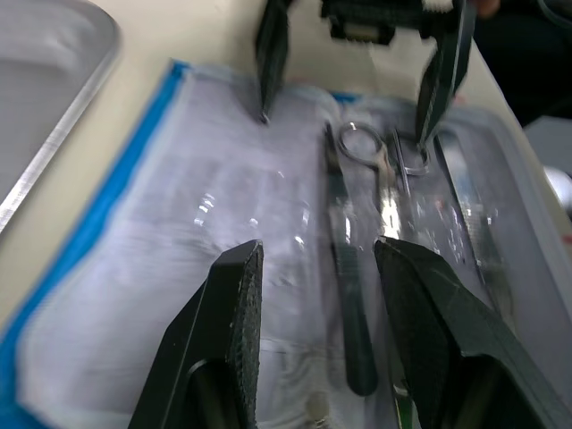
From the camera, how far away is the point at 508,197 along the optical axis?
149 mm

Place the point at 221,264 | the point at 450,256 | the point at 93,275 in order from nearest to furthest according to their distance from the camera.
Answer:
the point at 221,264 < the point at 93,275 < the point at 450,256

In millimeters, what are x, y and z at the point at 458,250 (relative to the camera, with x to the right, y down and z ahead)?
(64, 14, 131)

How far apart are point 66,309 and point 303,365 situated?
0.215 feet

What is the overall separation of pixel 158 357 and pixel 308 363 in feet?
0.162

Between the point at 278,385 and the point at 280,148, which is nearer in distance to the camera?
the point at 278,385

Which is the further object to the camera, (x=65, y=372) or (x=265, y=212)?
(x=265, y=212)

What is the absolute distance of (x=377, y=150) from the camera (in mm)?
157

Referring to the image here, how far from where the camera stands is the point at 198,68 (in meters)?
0.168

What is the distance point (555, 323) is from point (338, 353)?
0.078 meters

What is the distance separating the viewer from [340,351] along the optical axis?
100mm

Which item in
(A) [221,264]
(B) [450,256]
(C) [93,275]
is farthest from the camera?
(B) [450,256]

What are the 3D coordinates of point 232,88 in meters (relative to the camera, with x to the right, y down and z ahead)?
(-0.025, -0.059, 0.165)

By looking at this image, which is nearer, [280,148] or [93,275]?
[93,275]

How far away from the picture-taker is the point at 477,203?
146mm

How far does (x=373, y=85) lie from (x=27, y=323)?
185mm

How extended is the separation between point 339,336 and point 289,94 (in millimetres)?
117

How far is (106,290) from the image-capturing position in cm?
9.8

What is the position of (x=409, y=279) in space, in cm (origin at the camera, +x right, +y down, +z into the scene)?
(2.7, 1.4, 7.6)

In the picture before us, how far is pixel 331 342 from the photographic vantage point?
101 millimetres

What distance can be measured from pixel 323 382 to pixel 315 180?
7.4 centimetres

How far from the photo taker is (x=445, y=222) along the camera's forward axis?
0.138 metres

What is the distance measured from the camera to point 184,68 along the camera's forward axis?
167mm
